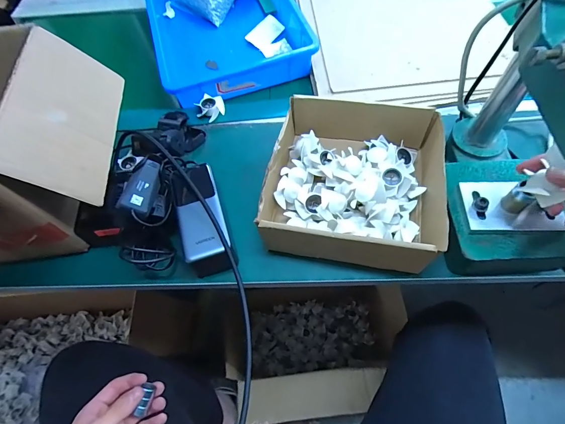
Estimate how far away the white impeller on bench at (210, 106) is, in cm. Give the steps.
Endpoints: (208, 94), (208, 123)
Physical span ≈ 4.4 cm
Span in the image = 123 − 94 = 29 px
Focal length ≈ 340 px
Distance from the camera = focal length × physical span / span in the image = 340 × 4.4 / 29 = 51.6 cm
